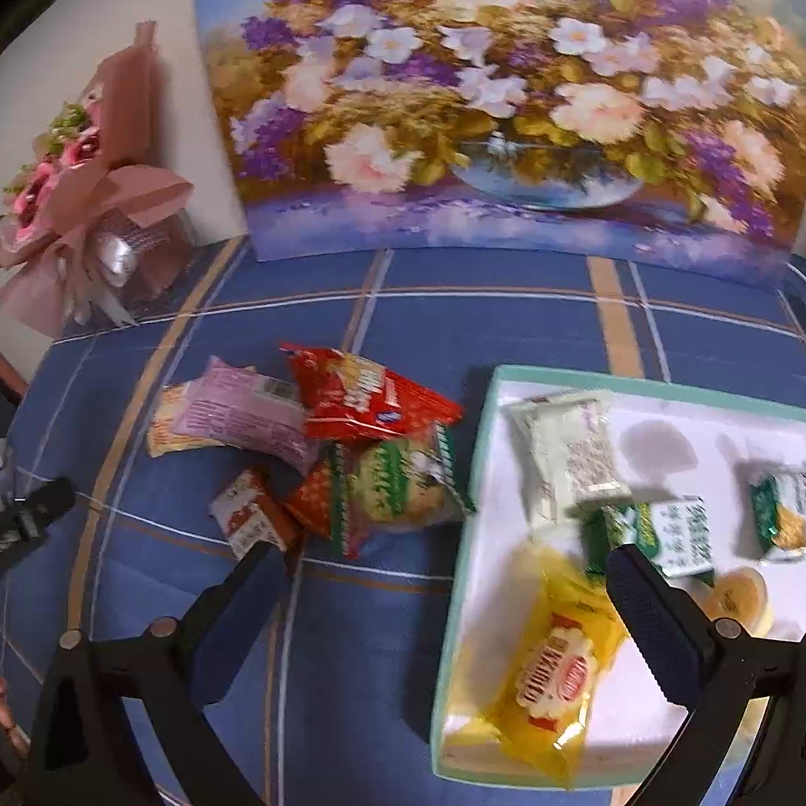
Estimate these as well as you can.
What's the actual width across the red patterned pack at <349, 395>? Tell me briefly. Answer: Close to 45 mm.
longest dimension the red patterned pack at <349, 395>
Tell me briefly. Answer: Approximately 104 mm.
